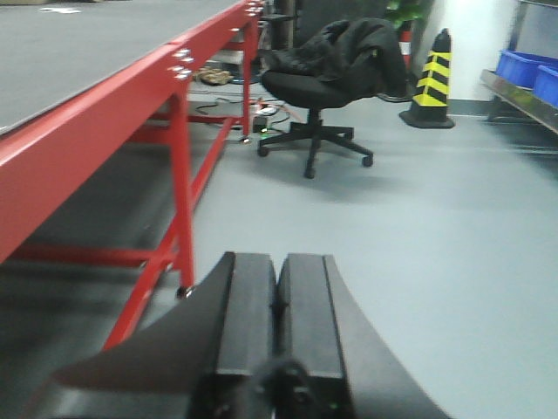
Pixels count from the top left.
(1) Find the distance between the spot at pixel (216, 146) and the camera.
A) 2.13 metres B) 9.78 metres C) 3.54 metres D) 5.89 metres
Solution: A) 2.13 metres
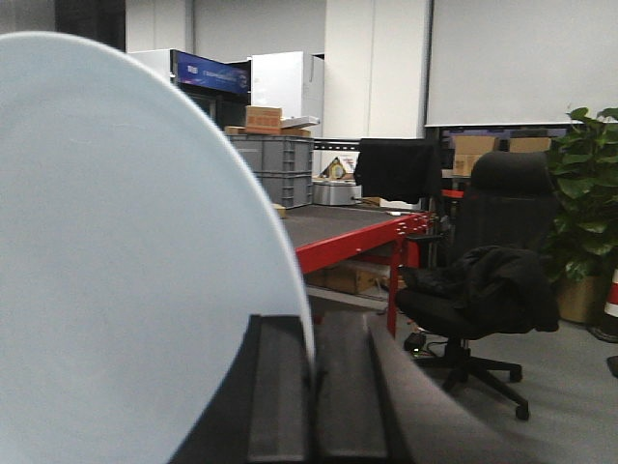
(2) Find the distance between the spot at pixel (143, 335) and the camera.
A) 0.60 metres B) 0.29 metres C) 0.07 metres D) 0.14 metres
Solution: D) 0.14 metres
